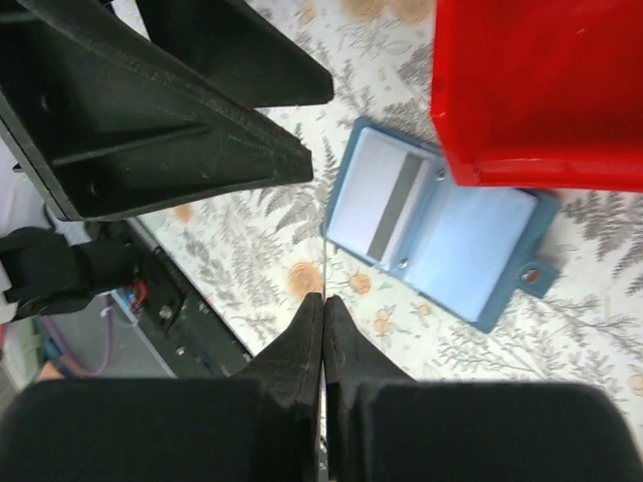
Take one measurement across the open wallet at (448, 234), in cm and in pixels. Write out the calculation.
Real span ~ 17.0 cm
Endpoints: (335, 187), (553, 279)
Span in the image = sqrt((553 - 335)**2 + (279 - 187)**2) = 237 px
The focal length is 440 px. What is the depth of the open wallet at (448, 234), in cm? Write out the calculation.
Distance from the camera = focal length * real span / span in the image = 440 * 17.0 / 237 = 31.6 cm
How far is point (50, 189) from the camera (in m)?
0.139
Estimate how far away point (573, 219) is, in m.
0.268
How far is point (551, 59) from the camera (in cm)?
25.6
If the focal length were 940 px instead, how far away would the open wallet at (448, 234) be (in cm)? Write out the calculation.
Distance from the camera = focal length * real span / span in the image = 940 * 17.0 / 237 = 67.4 cm
